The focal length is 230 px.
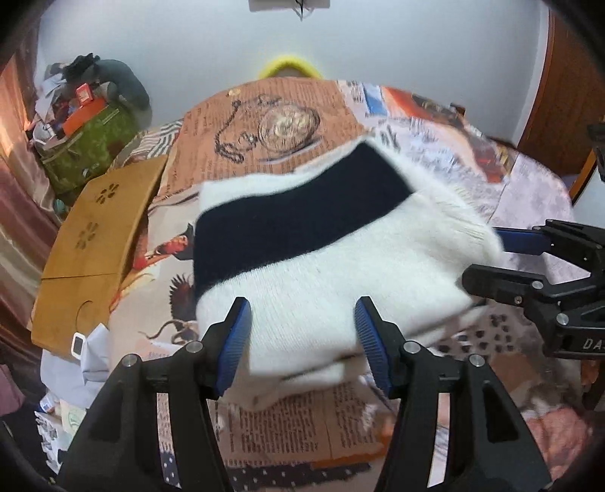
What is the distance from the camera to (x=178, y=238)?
267mm

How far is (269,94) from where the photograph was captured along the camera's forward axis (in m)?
0.475

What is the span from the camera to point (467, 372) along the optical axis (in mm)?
55

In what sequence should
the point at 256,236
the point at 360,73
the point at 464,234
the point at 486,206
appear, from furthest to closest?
the point at 360,73 > the point at 486,206 > the point at 256,236 > the point at 464,234

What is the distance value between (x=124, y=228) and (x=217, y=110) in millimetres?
339

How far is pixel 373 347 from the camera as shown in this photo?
0.281 feet

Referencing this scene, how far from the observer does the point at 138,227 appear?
0.366 metres

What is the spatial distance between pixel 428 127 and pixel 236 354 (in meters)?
0.452

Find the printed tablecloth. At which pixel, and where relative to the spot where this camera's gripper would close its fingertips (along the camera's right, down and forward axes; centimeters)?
(272, 428), offset (-2.3, 10.4, 0.4)

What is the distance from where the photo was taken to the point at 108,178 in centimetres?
46.7

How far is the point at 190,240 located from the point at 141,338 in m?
0.140

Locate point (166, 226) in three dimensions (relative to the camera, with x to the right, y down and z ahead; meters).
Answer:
(-0.201, -0.026, 0.298)

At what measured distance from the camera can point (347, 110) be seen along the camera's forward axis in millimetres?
466

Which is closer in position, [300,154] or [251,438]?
[251,438]

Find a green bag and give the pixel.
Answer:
[95, 140]

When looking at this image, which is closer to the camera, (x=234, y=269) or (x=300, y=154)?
(x=234, y=269)

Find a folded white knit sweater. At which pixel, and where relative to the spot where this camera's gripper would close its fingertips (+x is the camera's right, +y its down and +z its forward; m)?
[321,246], offset (0.012, -0.033, 0.017)

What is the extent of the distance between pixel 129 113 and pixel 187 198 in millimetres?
1304

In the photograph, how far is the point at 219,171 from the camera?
37.3 centimetres

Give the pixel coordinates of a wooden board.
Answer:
(98,235)

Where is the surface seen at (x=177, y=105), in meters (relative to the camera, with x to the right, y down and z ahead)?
(-0.769, -0.843, 1.077)
